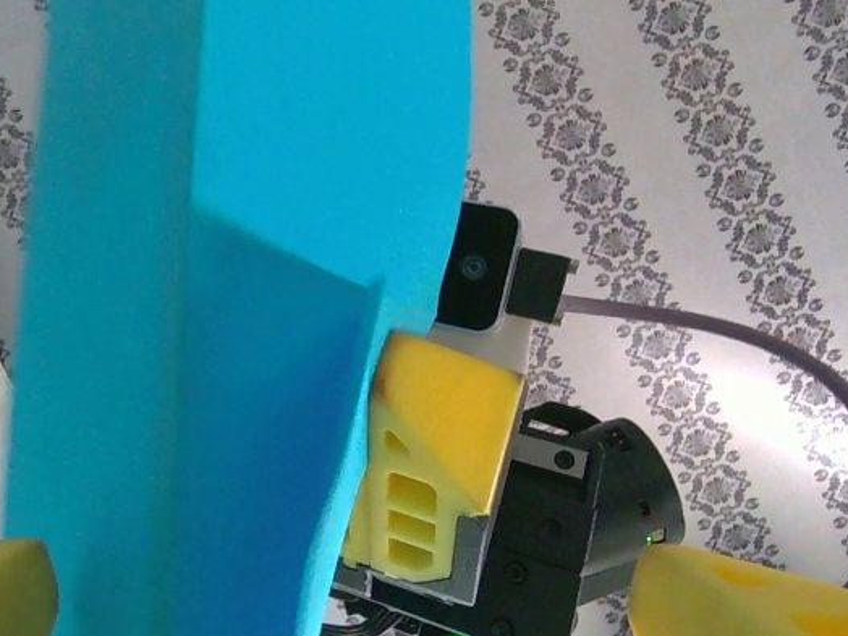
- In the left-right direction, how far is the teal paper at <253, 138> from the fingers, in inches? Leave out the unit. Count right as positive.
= -0.5
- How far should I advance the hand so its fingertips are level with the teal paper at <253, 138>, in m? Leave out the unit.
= 0.025
